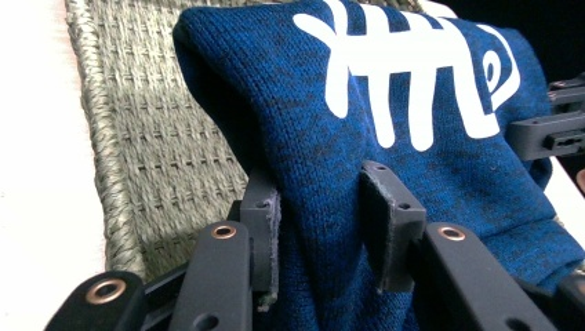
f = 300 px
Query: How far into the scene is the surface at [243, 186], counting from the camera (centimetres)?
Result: 23.5 cm or so.
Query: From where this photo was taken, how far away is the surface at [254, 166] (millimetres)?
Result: The camera is 104 mm from the surface at [254, 166].
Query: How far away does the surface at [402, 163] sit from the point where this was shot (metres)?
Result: The depth is 0.147 m.
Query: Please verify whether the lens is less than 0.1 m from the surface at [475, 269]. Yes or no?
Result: yes
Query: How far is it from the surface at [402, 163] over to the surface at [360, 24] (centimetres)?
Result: Looks like 7.0 cm.
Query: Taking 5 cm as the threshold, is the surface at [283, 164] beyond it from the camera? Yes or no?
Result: yes
